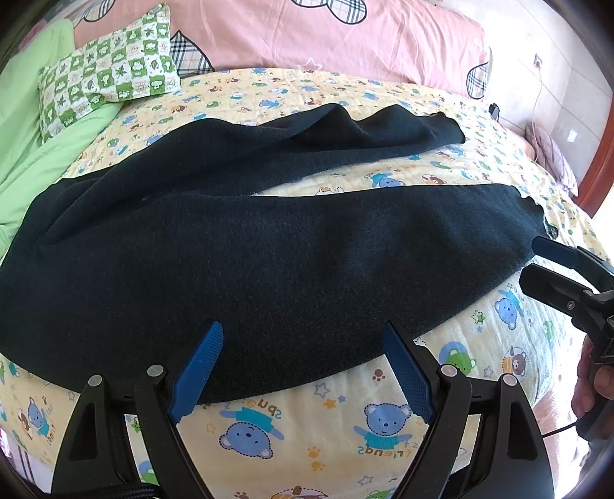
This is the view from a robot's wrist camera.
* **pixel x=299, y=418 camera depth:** 111mm
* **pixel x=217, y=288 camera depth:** 139mm
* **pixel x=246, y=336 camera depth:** 126mm
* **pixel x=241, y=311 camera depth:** 133mm
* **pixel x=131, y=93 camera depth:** 302mm
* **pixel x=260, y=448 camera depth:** 99mm
